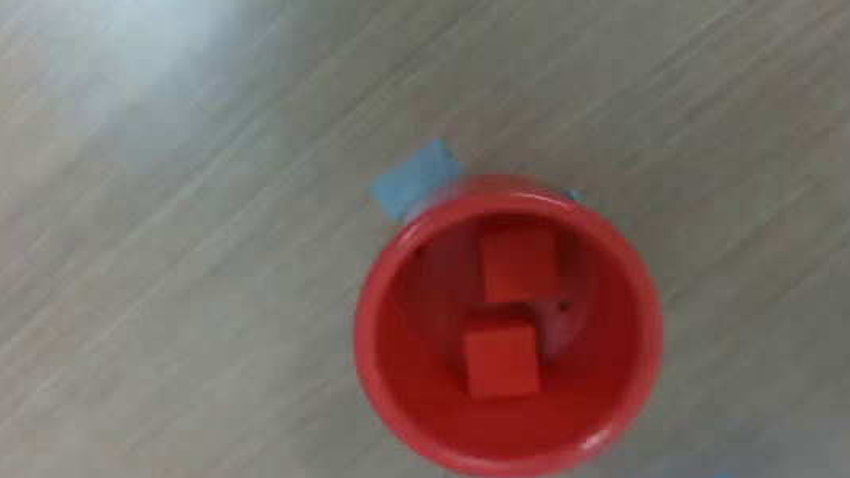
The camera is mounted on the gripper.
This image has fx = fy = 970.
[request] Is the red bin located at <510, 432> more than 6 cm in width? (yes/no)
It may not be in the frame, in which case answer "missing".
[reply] yes
